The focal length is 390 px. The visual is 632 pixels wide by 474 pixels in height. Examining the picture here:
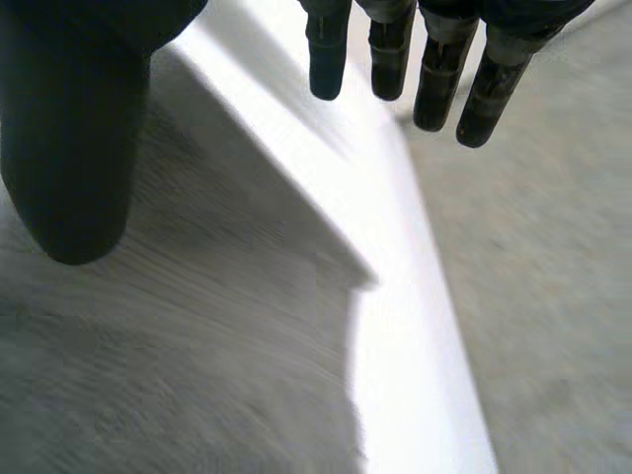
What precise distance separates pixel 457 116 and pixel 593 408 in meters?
0.561

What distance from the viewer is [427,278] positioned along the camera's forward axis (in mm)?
600

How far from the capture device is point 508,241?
64.8 cm

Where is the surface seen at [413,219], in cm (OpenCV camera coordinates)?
(16.8, -2.3, 65.0)

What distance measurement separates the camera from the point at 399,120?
850mm

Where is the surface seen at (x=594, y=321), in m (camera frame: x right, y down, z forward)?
(0.394, 0.122, 0.537)

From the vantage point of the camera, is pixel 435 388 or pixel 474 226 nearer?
pixel 435 388

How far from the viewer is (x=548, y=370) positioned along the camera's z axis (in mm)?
546

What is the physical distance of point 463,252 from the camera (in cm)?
68.6

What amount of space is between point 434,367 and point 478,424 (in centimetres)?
13.3

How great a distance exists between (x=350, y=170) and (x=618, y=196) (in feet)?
1.372

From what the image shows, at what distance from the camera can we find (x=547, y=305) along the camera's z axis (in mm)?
578

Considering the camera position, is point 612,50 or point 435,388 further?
point 612,50

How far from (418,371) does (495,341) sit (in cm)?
22.4

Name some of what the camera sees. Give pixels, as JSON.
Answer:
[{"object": "small grey cloth", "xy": [197, 346]}]

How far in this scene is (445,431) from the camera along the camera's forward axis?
44.5 centimetres

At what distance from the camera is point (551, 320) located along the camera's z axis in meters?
0.568

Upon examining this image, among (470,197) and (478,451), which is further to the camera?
(470,197)
